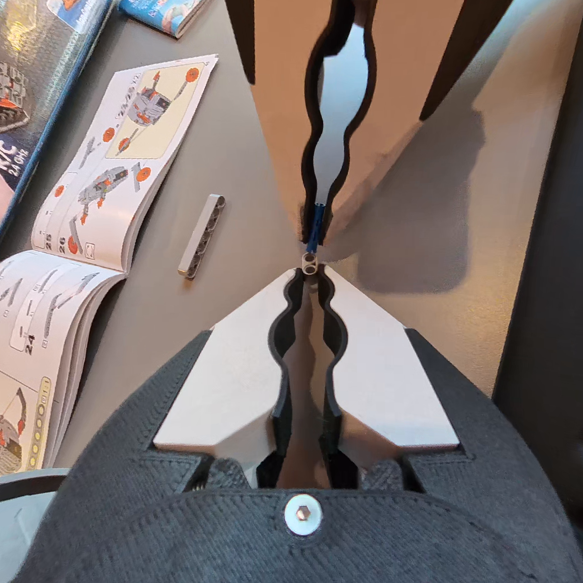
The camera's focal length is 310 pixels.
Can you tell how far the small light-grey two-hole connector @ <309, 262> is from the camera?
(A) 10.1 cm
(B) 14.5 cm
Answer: B
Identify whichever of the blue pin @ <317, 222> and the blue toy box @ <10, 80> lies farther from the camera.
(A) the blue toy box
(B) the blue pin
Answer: A
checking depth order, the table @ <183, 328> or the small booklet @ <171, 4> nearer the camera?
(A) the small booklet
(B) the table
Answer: B
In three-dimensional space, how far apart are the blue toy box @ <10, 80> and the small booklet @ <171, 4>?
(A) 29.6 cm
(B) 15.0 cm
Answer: B
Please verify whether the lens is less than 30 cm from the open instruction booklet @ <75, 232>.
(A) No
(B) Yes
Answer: B
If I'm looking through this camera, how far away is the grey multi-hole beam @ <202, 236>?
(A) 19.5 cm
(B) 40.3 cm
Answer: A
